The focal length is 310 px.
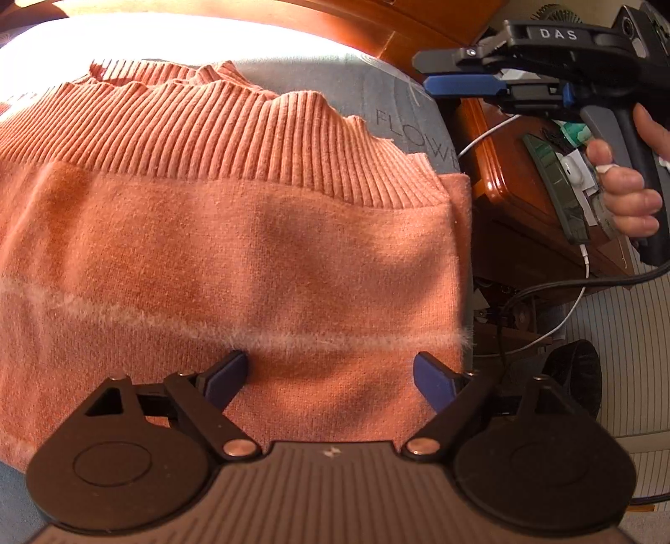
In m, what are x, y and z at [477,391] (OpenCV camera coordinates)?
(0.045, 0.033, 0.085)

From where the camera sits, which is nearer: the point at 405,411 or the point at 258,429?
the point at 258,429

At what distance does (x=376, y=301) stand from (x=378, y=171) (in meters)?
0.091

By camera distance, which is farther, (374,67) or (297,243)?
(374,67)

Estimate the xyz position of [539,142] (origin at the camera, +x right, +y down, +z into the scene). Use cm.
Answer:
(29.1, -19.6, 33.3)

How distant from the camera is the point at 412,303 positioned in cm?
18.0

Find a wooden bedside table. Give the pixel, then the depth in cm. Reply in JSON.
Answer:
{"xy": [515, 176], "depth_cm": 28.9}

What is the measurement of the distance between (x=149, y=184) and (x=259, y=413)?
138 millimetres

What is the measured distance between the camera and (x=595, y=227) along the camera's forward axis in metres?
0.356

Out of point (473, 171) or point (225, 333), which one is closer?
point (225, 333)

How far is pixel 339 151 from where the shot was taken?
0.194 metres

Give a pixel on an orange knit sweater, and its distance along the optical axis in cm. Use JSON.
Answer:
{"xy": [235, 234], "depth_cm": 15.4}

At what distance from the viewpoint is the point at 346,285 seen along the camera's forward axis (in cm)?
17.0

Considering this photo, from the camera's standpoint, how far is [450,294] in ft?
0.602

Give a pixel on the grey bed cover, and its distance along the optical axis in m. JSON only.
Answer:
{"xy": [377, 96], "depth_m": 0.278}

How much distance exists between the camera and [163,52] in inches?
8.29

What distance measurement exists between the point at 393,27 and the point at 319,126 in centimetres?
21.9

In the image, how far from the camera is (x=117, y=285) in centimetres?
12.8

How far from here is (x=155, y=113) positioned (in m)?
0.162

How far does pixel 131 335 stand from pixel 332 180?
5.60 inches
